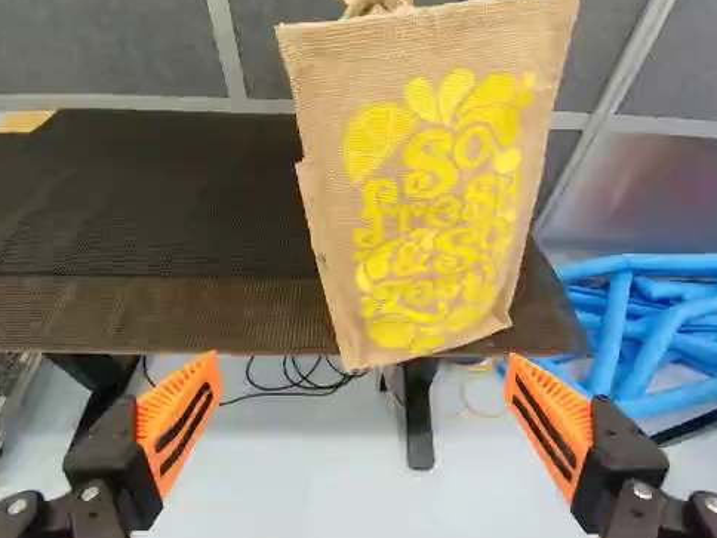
<question>Which one is more distant from the lens: pixel (77, 17) or pixel (117, 472)?</question>
<answer>pixel (77, 17)</answer>
<question>What's the range from the camera to pixel (689, 415)?</question>
<answer>998 millimeters</answer>
<question>What's the difference between how far pixel (714, 85) is and how far pixel (98, 497) is from the camera?</question>
<answer>749 millimeters</answer>
<question>Find the real distance, not the image one, between pixel (714, 85) and pixel (77, 17).</question>
<answer>1522 millimeters</answer>
<question>What distance is pixel (662, 5) from the camera at?</question>
<answer>751 millimeters</answer>
<question>i need the depth for pixel (261, 71)</question>
<answer>913 millimeters</answer>
<question>Length of the straight line joining pixel (98, 497) and pixel (117, 472)?</question>
<answer>8 millimeters</answer>
<question>Determine the distance from pixel (662, 5) to pixel (261, 71).</question>
<answer>912 millimeters</answer>
